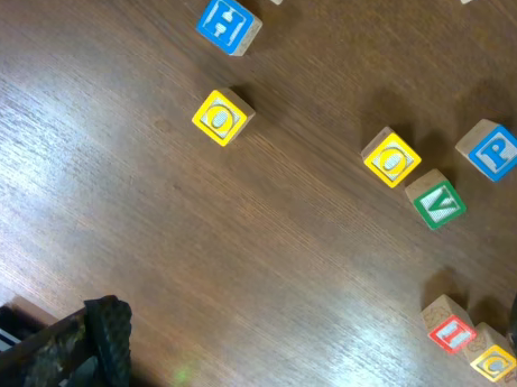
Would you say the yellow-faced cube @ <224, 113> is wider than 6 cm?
no
